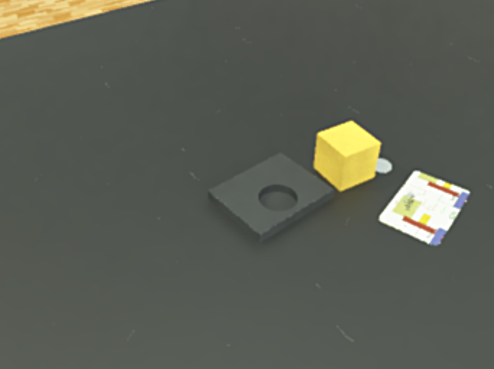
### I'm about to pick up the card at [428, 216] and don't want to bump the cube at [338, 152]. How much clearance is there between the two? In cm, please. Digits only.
2.9

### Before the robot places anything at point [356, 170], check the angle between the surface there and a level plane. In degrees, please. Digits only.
90

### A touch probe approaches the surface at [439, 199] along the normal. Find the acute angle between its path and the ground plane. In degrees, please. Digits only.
90

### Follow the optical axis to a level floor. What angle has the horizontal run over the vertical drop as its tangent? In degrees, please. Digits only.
49

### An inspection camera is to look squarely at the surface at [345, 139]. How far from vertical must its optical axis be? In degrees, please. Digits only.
0

